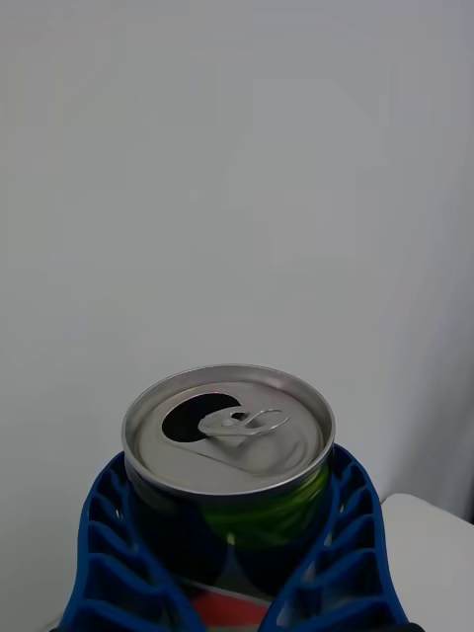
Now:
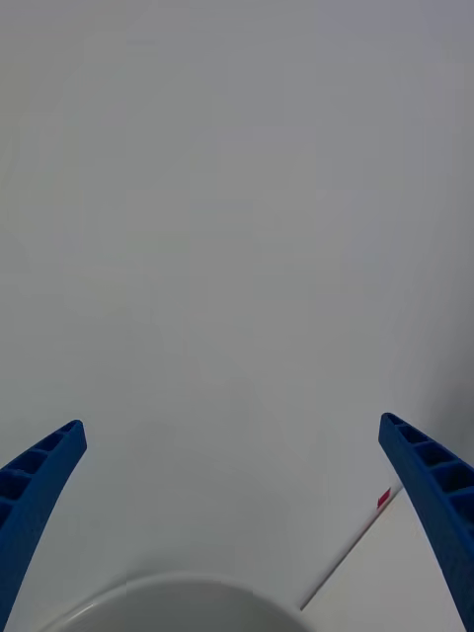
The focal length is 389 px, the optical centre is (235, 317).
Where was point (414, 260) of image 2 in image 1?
[401, 270]
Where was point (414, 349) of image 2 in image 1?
[400, 358]
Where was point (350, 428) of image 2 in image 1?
[336, 436]
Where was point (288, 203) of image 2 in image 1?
[277, 215]
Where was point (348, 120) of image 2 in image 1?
[336, 135]
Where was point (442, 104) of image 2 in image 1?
[430, 119]
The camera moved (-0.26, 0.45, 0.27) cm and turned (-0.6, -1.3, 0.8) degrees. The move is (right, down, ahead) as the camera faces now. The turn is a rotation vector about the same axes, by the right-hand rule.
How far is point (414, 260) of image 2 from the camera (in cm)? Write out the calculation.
Match in image 1: (401, 270)
Lens distortion: small
With the camera's turn undone = (401, 270) rotated by (0.6, 1.3, -0.8) degrees = (411, 263)
Parallax in x = 411 - 414 = -3 px, too small to triangulate
Depth ≈ 46.3 cm
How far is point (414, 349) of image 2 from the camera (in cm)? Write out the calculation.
Match in image 1: (400, 358)
Lens distortion: small
With the camera's turn undone = (400, 358) rotated by (0.6, 1.3, -0.8) degrees = (411, 352)
Parallax in x = 411 - 414 = -3 px, too small to triangulate
Depth ≈ 52.4 cm
